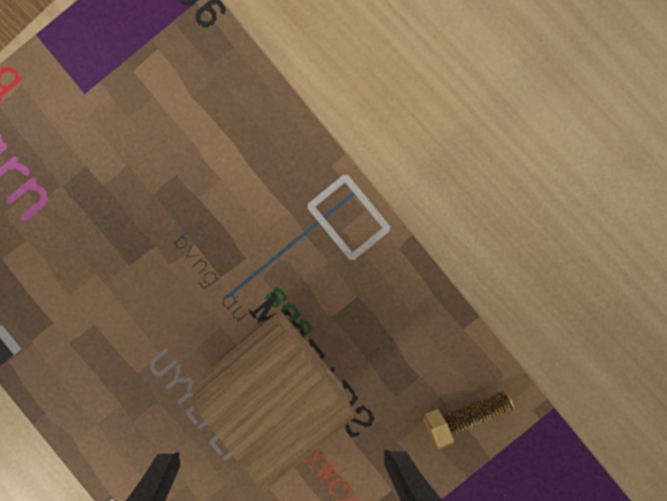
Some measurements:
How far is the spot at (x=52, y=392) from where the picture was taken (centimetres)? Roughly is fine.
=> 24
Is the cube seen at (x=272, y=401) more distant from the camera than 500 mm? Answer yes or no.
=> No.
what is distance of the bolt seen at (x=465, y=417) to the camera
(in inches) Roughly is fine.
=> 10
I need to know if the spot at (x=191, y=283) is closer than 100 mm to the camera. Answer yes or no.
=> No.
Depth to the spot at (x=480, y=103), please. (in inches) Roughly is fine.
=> 10
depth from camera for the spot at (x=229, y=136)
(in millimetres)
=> 249
